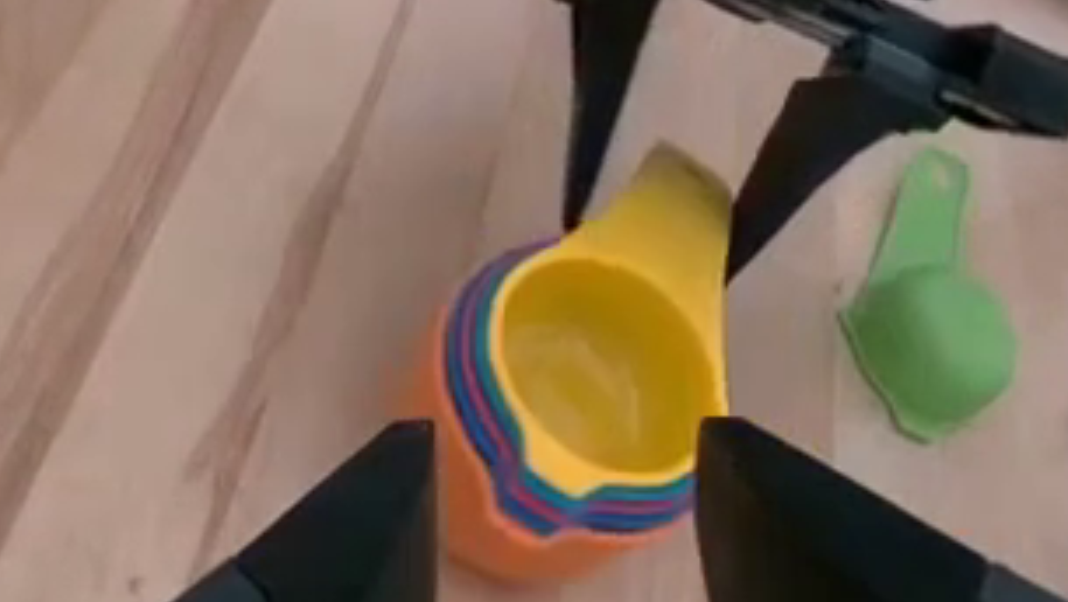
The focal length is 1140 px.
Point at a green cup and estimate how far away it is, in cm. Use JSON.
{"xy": [926, 320], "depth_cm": 39.2}
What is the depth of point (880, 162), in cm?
47.6
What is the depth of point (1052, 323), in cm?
46.2
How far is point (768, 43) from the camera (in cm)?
49.0
